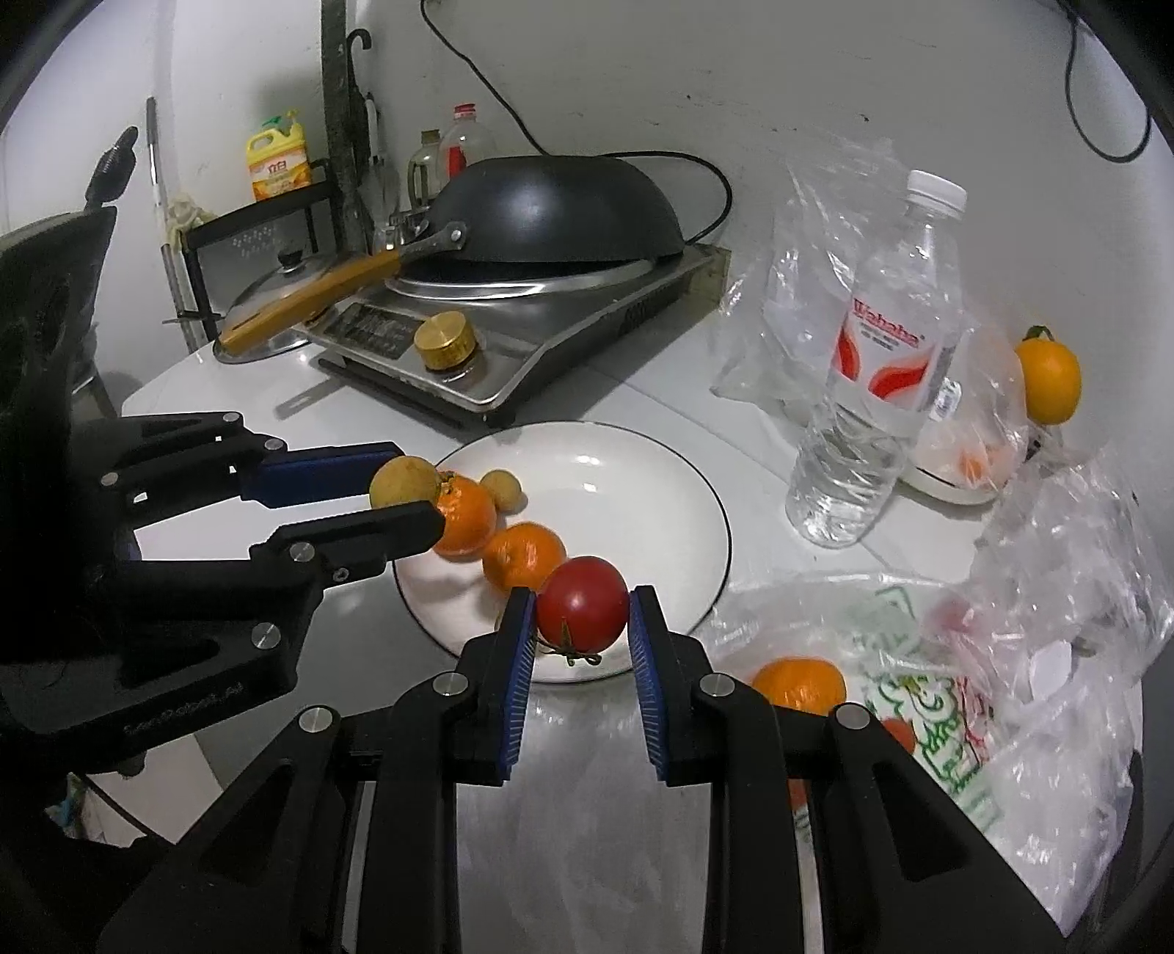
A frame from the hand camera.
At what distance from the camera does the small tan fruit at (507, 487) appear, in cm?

Around 25.8 cm.

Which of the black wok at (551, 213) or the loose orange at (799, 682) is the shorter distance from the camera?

The loose orange, it seems.

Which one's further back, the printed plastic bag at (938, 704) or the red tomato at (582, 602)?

I think the printed plastic bag.

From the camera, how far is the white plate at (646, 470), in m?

Close to 0.278 m.

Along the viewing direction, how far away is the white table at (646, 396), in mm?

Depth: 382 mm.

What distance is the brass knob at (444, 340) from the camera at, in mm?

The camera is 264 mm from the brass knob at (444, 340).

